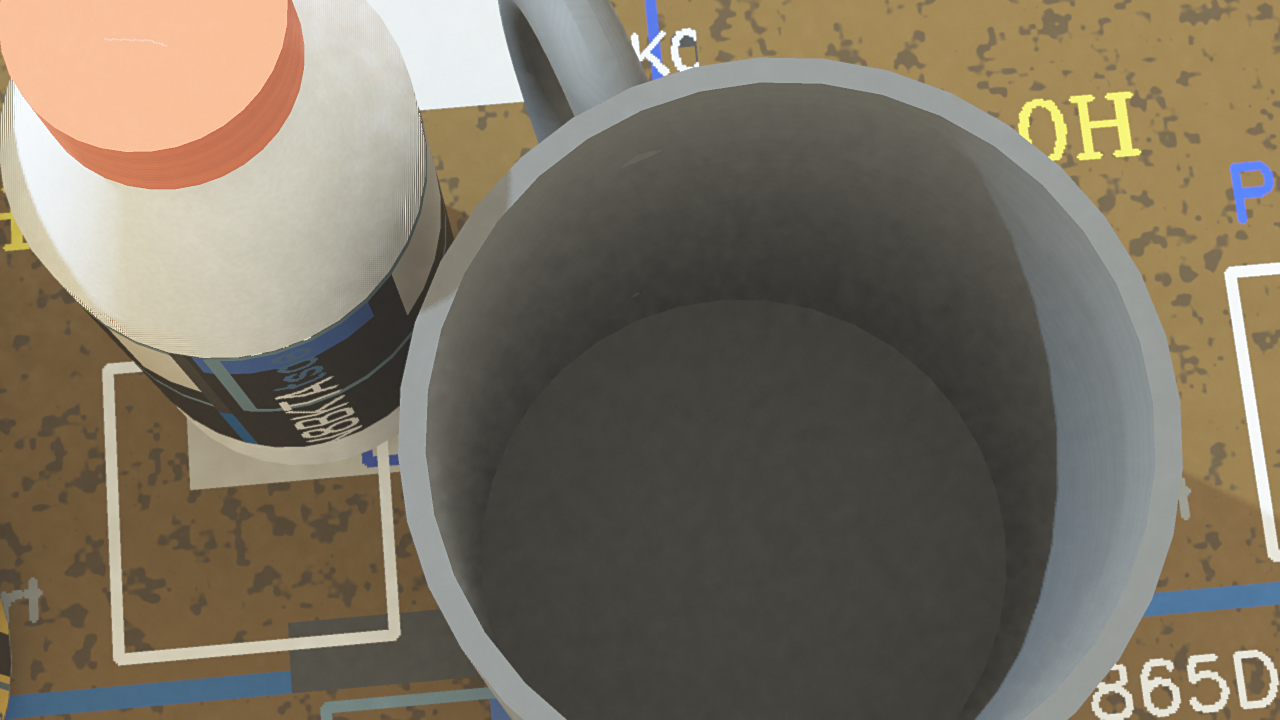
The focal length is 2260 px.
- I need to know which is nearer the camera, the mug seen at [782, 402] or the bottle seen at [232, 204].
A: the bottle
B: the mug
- A
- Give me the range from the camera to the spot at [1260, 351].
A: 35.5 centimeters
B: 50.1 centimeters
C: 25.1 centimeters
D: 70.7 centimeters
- A
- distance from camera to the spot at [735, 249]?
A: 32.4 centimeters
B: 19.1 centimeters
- A
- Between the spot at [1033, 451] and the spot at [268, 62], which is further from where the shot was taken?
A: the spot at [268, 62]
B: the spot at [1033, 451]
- B
